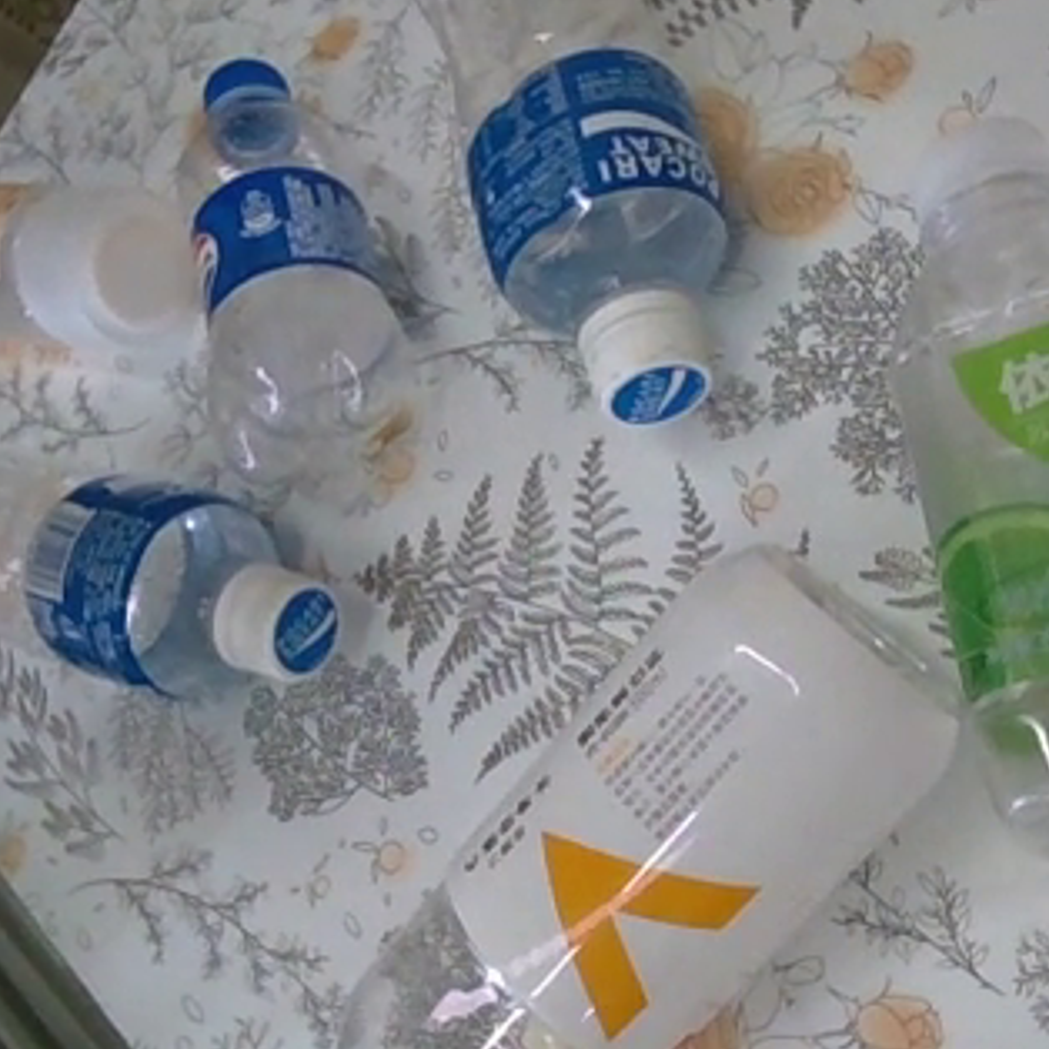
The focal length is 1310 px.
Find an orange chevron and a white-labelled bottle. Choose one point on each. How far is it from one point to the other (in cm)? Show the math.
Orange chevron: pixel (596, 886), depth ≈ 26.2 cm
White-labelled bottle: pixel (760, 743), depth ≈ 25.4 cm
Difference across the image ≈ 4.3 cm
Depth difference = 26.2 - 25.4 = 0.8 cm
Total distance = √(difference across the image² + depth difference²) = √(4.3² + 0.8²) = 4.4 cm
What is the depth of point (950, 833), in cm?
29.4
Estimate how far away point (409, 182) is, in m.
0.441
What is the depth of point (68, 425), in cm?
50.1
